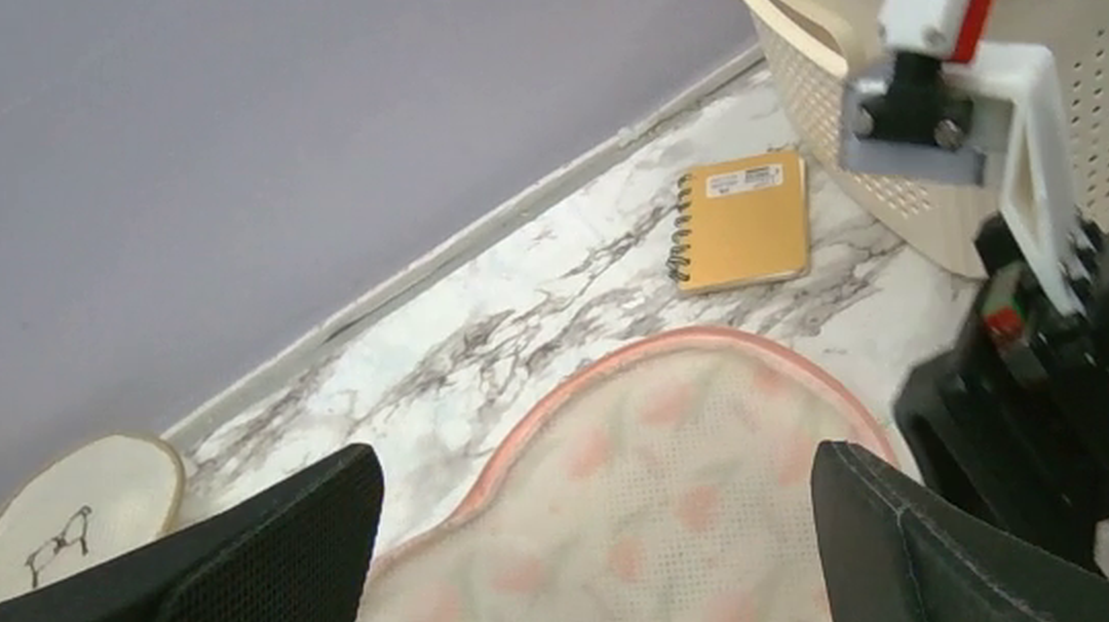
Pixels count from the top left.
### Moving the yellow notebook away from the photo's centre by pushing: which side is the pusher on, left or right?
Left

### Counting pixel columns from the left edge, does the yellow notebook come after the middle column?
Yes

